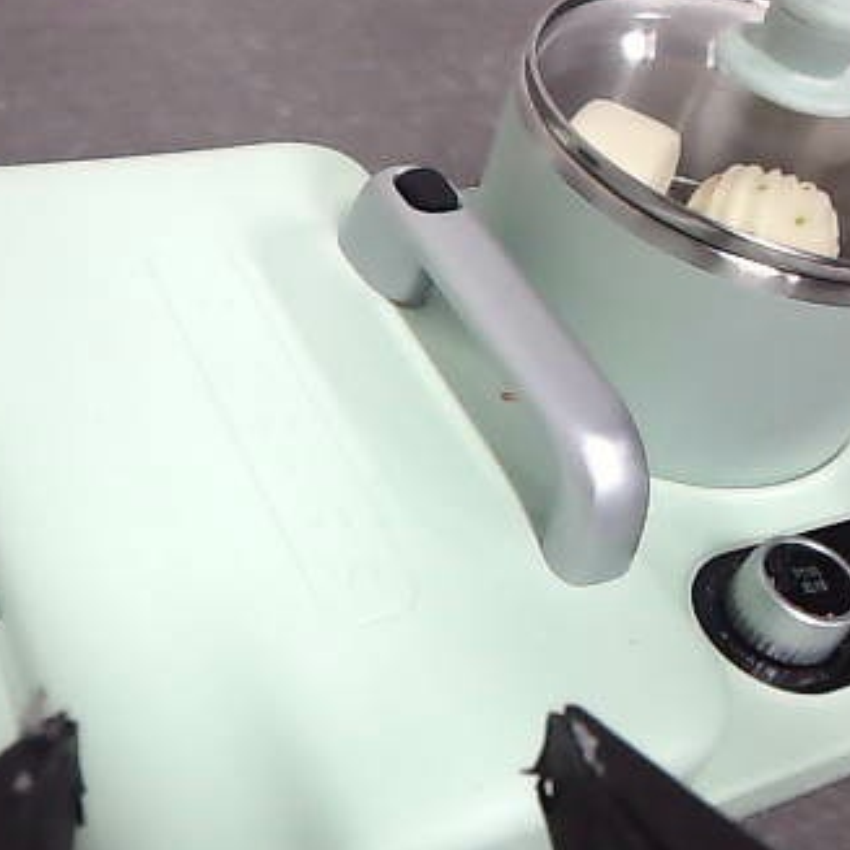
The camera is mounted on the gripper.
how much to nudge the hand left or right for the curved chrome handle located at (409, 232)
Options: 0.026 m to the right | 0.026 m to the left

0.026 m to the right

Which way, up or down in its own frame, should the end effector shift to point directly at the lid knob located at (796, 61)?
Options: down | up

up

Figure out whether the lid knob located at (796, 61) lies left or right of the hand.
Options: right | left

right

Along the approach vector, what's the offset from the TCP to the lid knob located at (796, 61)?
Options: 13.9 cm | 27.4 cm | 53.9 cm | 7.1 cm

27.4 cm

